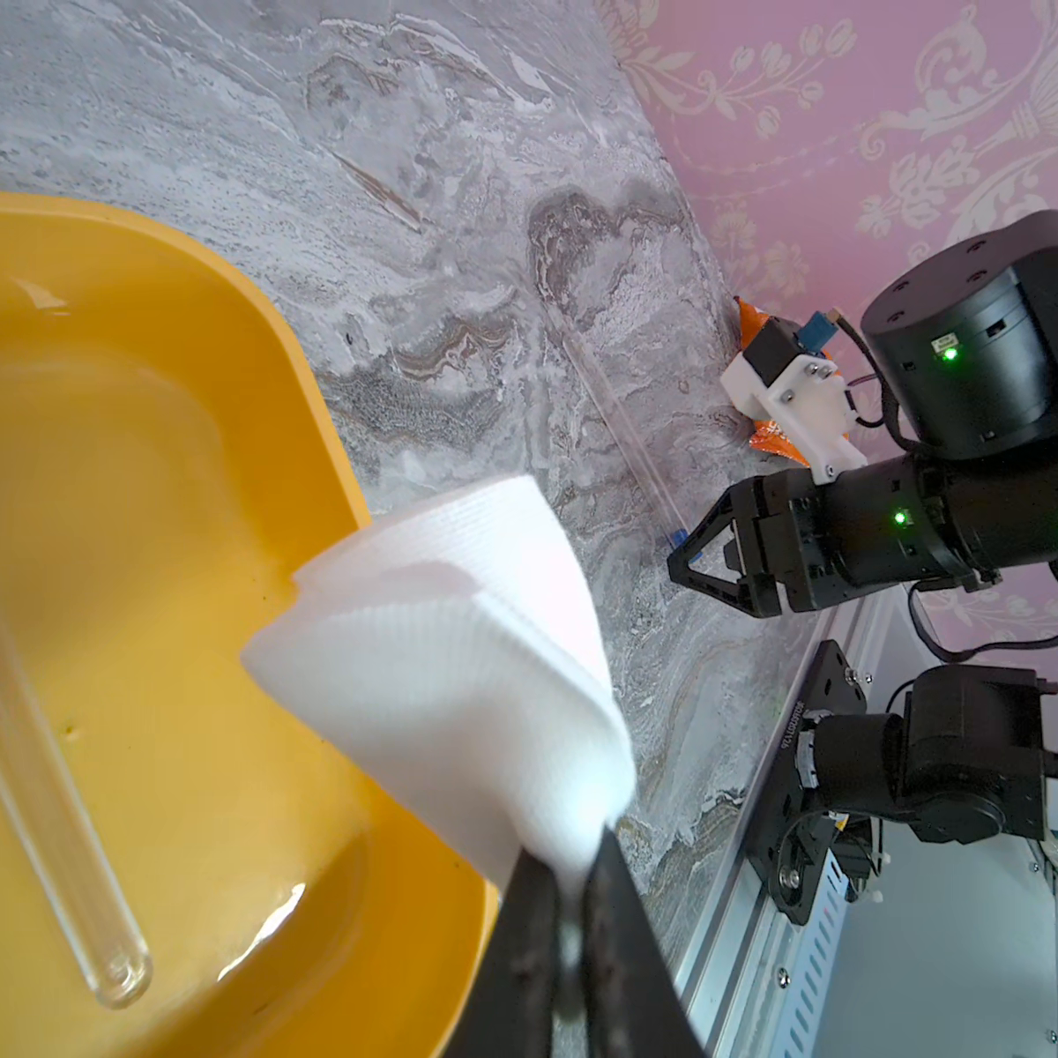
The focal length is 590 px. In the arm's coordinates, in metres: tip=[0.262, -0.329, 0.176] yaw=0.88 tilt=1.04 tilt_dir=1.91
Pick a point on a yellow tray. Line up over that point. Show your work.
Yellow tray: pixel (246, 301)
Where the gripper would land: (267, 806)
Gap right in the picture: about -0.047 m
Gap up in the picture: about 0.136 m
Picture right, in the arm's axes = (cos(yaw), sin(yaw)) = (cos(0.88), sin(0.88)) = (0.637, 0.771)
Picture up, in the arm's axes = (-sin(yaw), cos(yaw)) = (-0.771, 0.637)
Move = gap right * picture right + gap up * picture up = -0.047 * (0.637, 0.771) + 0.136 * (-0.771, 0.637) = (-0.135, 0.050) m
New position = tip + move = (0.262, -0.329) + (-0.135, 0.050) = (0.127, -0.279) m
Distance to move = sqrt((-0.135)^2 + 0.050^2) = 0.144 m
Already lined up (within 0.02 m)? 0.144 >= 0.02, so no
